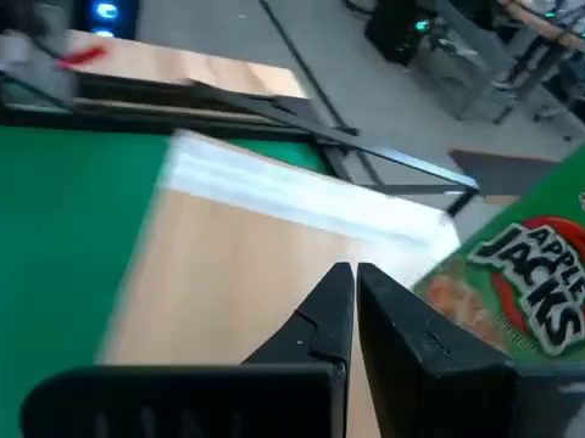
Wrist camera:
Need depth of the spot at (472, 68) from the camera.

303.8 cm

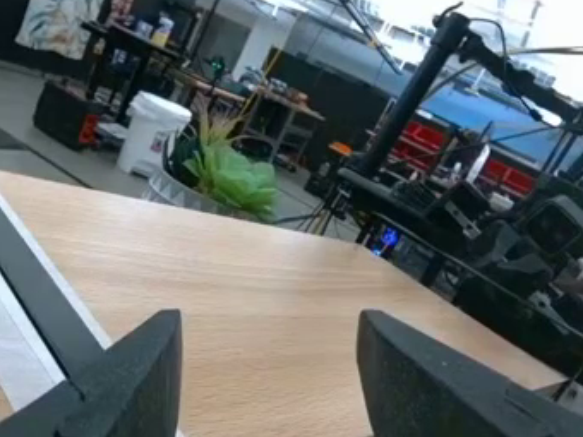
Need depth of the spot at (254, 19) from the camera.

537.7 cm

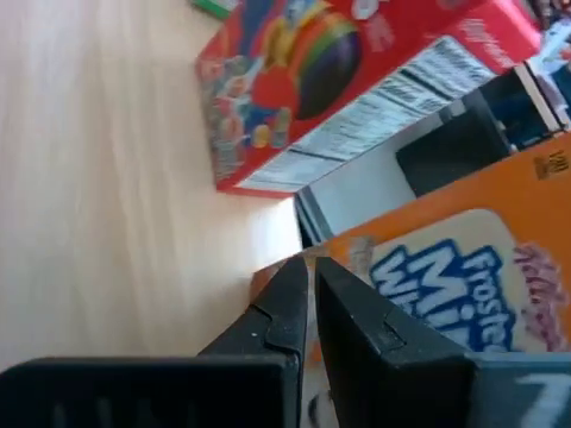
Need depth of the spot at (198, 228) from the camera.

15.4 cm

